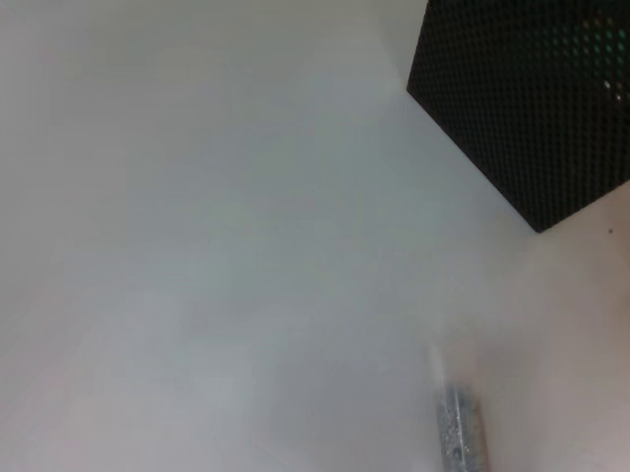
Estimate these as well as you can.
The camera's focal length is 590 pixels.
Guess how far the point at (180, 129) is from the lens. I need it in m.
0.215m
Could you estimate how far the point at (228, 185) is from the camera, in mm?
211mm
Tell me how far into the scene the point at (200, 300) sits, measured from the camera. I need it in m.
0.204m
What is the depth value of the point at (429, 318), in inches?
7.9in
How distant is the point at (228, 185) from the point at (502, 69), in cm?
10.1cm
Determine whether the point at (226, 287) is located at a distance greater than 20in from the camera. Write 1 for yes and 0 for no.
0
